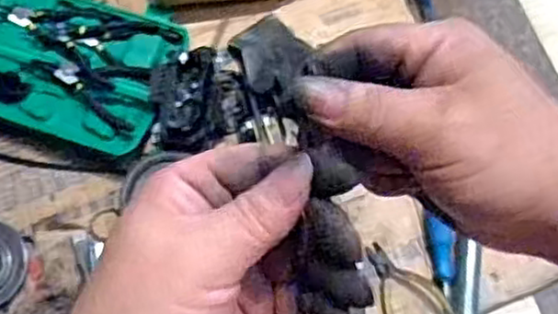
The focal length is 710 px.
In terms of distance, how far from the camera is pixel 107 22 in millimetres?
925

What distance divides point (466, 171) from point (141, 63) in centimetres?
68.9

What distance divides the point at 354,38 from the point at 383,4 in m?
0.69

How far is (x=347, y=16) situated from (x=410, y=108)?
69.6 centimetres

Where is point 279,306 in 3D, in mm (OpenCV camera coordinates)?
(0, 63, 309)

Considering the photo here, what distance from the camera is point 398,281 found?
81.2 cm

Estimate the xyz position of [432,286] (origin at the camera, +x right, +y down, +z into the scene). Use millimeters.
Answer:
(166, 140, 800)

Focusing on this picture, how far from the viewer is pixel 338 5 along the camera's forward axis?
95.9 cm

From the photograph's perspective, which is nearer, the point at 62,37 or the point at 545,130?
the point at 545,130

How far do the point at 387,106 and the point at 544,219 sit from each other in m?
0.07

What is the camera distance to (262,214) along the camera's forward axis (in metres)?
0.27

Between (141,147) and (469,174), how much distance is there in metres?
0.64

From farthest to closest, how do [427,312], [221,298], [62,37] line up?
[62,37] → [427,312] → [221,298]

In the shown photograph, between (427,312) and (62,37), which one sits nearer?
(427,312)

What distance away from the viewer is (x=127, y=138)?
84.6 cm

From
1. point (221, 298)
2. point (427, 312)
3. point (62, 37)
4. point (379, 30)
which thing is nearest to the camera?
point (221, 298)

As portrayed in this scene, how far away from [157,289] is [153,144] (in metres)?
0.63

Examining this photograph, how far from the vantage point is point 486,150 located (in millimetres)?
260

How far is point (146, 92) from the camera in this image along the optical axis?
87.8cm

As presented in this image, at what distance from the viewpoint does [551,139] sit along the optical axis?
264 mm

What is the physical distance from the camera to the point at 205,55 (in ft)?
2.79

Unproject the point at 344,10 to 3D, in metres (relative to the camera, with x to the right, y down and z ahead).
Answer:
(0.088, -0.199, 0.952)
